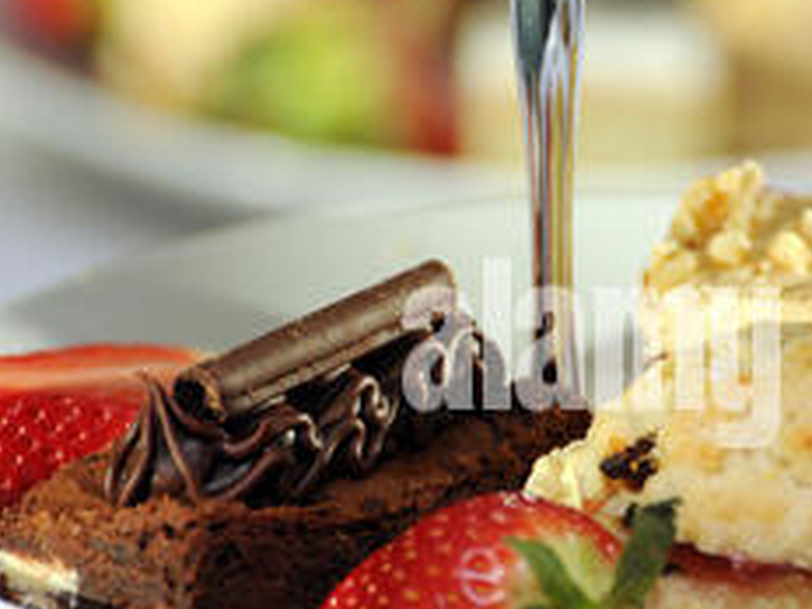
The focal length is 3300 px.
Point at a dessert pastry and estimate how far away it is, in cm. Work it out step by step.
Location: (274, 474)
Edges: (15, 600), (498, 362)
Apparent size = √((498 − 15)² + (600 − 362)²) = 538 px
Actual size ≈ 7.7 cm
Depth = focal length × actual size / apparent size = 3300 × 7.7 / 538 = 47.2 cm
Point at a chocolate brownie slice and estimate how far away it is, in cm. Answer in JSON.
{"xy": [246, 544], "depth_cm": 46.5}
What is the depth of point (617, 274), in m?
0.555
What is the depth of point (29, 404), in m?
0.504
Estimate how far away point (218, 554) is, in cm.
46.3
